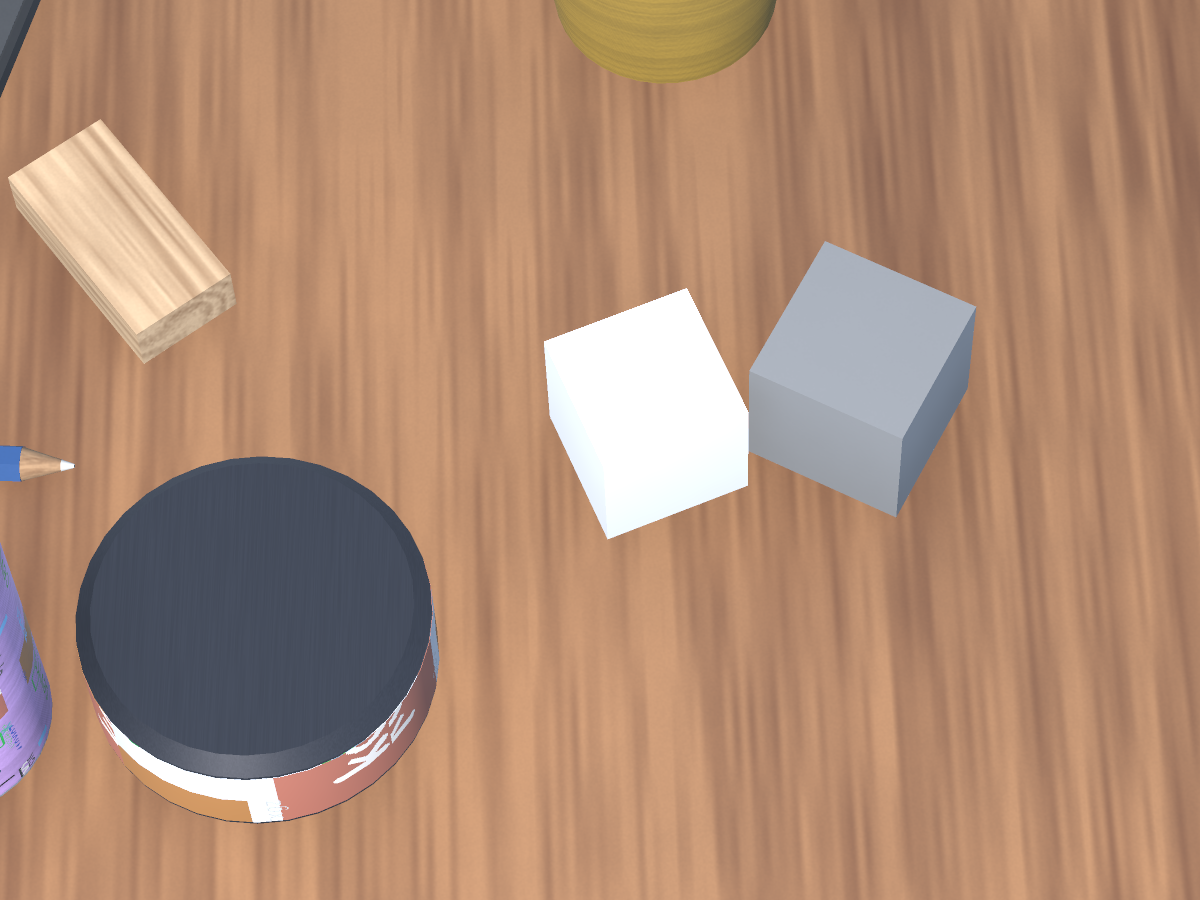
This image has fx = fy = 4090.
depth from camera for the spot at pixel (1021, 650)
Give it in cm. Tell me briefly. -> About 99.5cm.
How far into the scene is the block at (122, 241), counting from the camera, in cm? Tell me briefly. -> Close to 104.0cm.
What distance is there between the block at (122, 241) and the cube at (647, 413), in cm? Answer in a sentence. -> I'd say 15.0cm.
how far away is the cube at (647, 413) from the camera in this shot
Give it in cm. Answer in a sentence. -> The depth is 98.6cm.
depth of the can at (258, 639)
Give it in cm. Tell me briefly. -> Roughly 96.4cm from the viewpoint.
